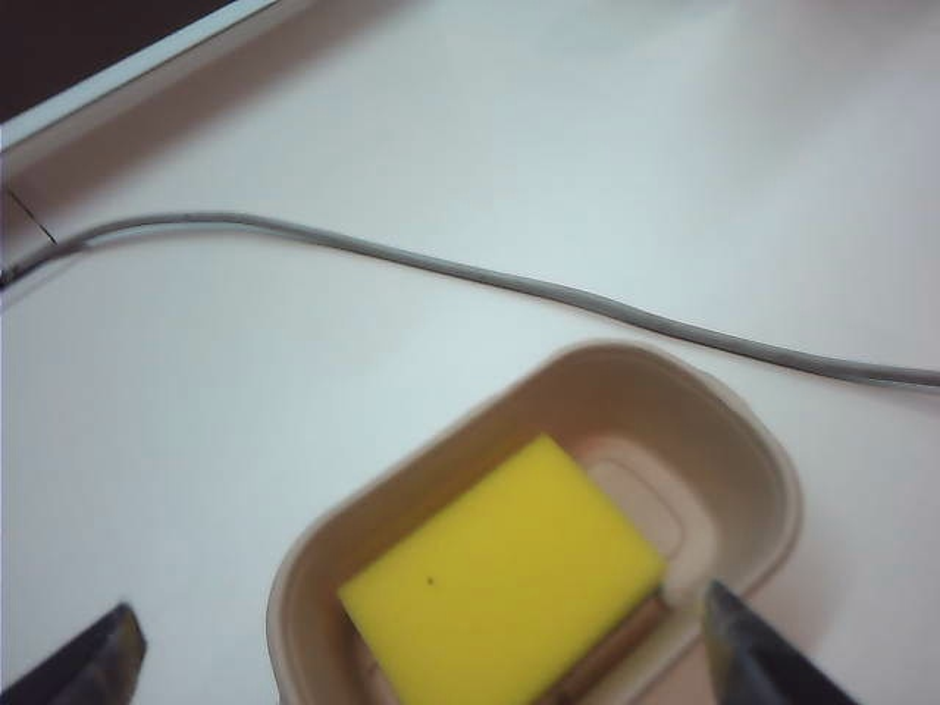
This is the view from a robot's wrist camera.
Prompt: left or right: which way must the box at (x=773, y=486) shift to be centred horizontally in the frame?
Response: Left

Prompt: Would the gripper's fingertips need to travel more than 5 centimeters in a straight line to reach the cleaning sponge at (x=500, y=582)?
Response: Nope

